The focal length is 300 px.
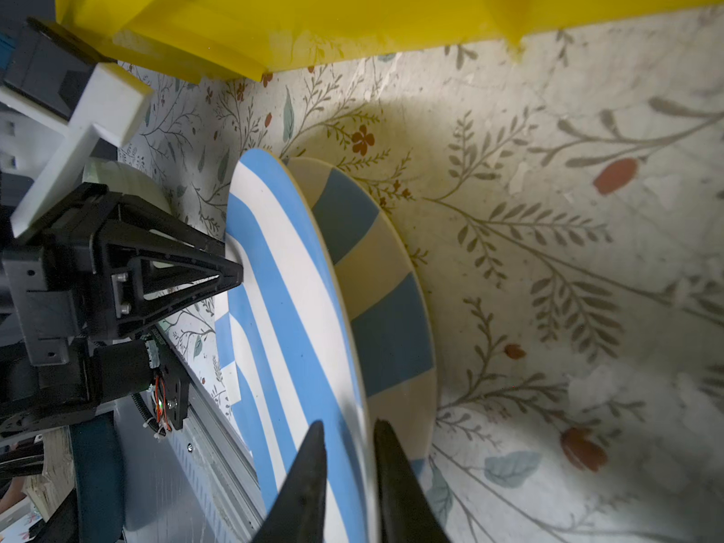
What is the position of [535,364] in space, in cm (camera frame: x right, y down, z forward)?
(6.0, 3.0, 10.9)

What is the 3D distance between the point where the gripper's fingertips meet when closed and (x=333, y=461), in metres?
0.012

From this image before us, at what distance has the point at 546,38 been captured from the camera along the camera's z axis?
0.100 m

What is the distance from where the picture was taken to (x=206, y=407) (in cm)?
31.3

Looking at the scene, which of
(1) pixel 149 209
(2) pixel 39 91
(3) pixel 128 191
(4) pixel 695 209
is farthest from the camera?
(3) pixel 128 191

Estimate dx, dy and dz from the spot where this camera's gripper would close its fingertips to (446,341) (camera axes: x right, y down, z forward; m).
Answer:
(0.040, -0.021, 0.035)

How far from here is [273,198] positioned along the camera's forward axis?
14.5 cm

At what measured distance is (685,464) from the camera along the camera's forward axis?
0.285 feet

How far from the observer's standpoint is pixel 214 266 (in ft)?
0.641

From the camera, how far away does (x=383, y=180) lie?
14.6 centimetres

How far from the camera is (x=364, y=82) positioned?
14.9 cm

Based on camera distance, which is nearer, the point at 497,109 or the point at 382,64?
the point at 497,109

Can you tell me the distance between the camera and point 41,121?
0.136 metres

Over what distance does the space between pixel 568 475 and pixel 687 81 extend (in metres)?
0.113

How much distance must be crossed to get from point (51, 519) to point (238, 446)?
53.4 cm

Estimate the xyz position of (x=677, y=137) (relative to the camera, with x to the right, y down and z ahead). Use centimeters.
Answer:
(8.3, -3.3, 8.3)

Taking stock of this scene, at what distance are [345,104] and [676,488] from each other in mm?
181

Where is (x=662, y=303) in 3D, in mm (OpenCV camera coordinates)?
(83, 8, 87)

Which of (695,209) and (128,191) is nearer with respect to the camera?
(695,209)

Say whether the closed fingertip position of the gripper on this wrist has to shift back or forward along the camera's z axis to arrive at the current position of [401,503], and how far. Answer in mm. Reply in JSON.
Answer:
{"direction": "back", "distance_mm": 31}

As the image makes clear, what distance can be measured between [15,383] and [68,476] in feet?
1.416

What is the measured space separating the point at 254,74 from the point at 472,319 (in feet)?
0.622

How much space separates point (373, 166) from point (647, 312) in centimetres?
11.3

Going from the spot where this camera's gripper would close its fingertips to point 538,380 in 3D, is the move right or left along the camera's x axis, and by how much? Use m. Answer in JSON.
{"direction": "right", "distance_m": 0.066}

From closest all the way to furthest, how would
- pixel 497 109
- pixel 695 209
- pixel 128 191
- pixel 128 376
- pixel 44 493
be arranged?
pixel 695 209, pixel 497 109, pixel 128 191, pixel 128 376, pixel 44 493

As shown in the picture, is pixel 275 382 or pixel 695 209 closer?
pixel 695 209

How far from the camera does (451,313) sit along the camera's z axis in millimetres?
128
